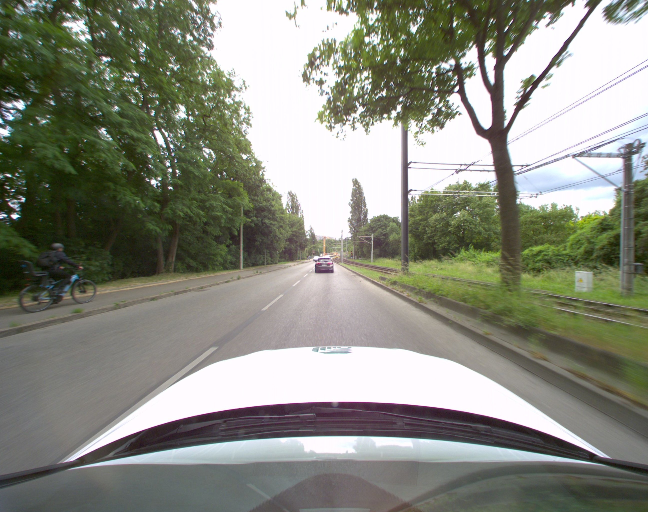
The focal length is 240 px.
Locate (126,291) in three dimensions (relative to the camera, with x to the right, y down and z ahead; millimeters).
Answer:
(-8485, 1534, 10206)

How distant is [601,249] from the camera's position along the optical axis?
16.4 m

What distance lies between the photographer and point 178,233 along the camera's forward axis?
57.5 ft

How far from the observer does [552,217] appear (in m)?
30.2

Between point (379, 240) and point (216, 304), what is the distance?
182 feet

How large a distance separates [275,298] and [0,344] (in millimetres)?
6183

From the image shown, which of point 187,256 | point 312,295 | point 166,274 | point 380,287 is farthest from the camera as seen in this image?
point 187,256

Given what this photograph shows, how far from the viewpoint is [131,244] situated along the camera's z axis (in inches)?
651

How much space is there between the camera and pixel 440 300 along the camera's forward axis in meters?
6.77

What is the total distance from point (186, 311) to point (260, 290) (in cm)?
433

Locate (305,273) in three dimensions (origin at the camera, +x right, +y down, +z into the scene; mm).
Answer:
(-2157, 1751, 23072)

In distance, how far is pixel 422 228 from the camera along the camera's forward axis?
3865 centimetres

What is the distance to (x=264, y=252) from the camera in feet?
115

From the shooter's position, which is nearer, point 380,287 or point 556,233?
point 380,287

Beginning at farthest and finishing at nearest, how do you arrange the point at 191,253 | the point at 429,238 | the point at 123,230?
1. the point at 429,238
2. the point at 191,253
3. the point at 123,230

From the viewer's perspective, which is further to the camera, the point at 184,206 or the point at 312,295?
the point at 184,206

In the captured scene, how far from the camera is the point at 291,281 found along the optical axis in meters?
15.5

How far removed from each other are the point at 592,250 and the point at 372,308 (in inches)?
833

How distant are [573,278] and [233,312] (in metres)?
20.1

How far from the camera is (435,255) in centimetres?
4178

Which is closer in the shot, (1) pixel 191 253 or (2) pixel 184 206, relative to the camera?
(2) pixel 184 206

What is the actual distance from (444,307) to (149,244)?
56.8 feet

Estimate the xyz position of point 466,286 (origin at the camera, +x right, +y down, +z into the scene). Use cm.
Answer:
(327, 75, 575)
